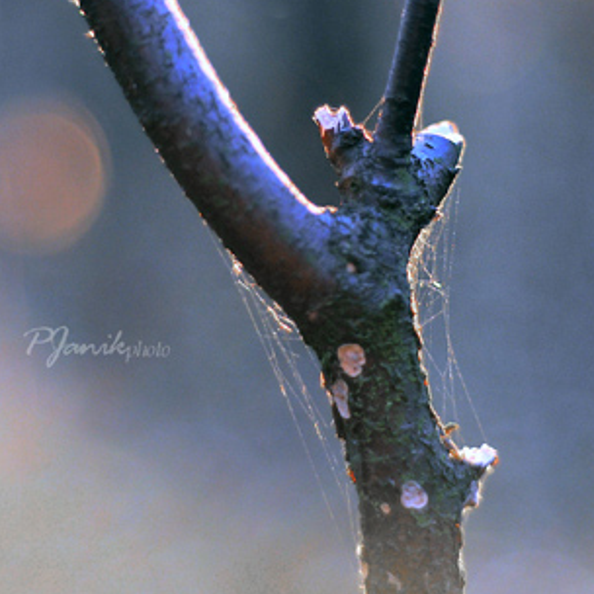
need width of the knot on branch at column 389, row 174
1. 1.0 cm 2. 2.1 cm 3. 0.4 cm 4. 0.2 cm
2. 2.1 cm
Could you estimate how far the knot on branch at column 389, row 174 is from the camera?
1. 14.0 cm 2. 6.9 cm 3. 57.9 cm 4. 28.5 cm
1. 14.0 cm
